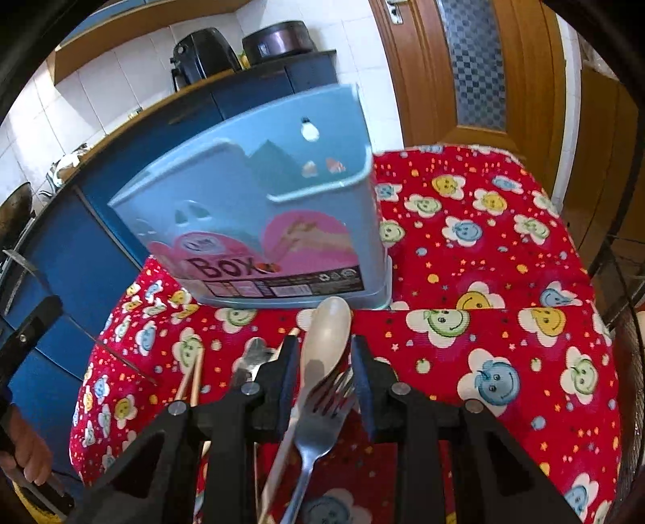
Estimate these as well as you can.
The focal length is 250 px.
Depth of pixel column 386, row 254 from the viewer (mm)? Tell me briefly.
The depth of pixel column 386, row 254 is 195 mm.
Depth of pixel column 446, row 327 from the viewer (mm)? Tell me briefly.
The depth of pixel column 446, row 327 is 133 mm.
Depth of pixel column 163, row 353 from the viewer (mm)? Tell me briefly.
The depth of pixel column 163, row 353 is 189 mm.
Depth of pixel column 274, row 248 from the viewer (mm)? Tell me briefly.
The depth of pixel column 274, row 248 is 134 mm.
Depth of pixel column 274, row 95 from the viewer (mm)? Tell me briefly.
The depth of pixel column 274, row 95 is 722 mm.
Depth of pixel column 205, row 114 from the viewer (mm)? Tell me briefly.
The depth of pixel column 205, row 114 is 543 mm.
